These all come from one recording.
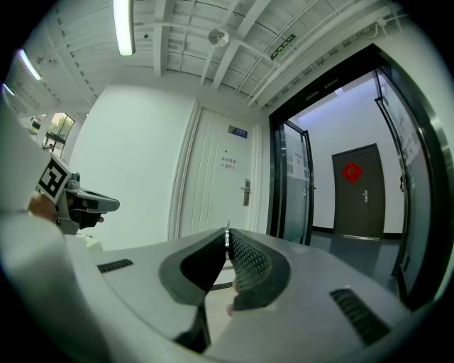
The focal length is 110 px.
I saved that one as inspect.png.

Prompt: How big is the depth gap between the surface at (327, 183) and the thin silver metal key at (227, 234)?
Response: 7.3 ft.

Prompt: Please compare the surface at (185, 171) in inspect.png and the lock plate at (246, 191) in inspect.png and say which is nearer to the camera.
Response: The surface at (185, 171) in inspect.png.

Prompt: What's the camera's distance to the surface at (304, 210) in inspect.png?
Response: 4.8 ft.

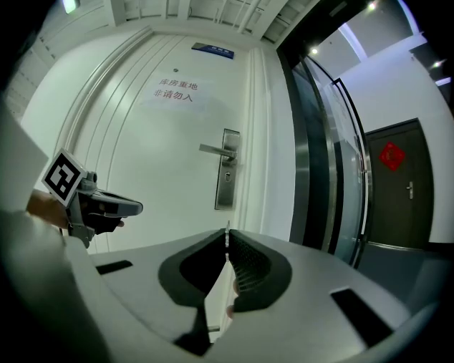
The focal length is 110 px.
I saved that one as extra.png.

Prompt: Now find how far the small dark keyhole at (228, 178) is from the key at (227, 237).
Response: 1.1 ft.

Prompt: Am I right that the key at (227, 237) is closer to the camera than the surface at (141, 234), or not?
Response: Yes.

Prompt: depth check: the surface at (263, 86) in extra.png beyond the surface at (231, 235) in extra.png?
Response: Yes.

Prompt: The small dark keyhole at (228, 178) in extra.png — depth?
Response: 1.4 ft.

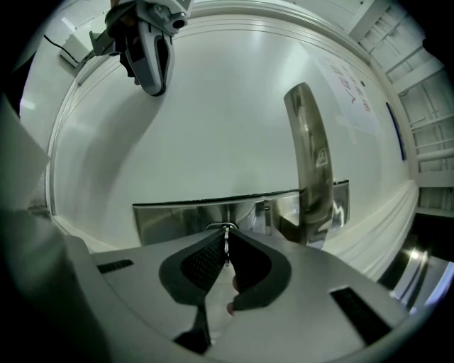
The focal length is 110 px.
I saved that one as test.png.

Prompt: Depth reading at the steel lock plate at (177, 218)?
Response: 0.4 ft.

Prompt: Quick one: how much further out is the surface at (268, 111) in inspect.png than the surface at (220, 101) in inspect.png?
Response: 1.2 ft.

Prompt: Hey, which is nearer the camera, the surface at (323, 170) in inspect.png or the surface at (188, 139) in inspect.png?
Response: The surface at (188, 139) in inspect.png.

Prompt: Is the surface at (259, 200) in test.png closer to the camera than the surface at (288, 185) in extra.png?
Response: Yes.

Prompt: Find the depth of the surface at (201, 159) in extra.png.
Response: 1.3 ft.

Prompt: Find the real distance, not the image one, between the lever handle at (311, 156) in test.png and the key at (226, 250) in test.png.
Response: 0.4 ft.

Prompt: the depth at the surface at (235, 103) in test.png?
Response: 0.4 ft.

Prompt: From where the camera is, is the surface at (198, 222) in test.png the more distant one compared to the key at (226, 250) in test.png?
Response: Yes.

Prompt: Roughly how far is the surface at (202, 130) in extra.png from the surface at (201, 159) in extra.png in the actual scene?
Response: 0.4 ft.

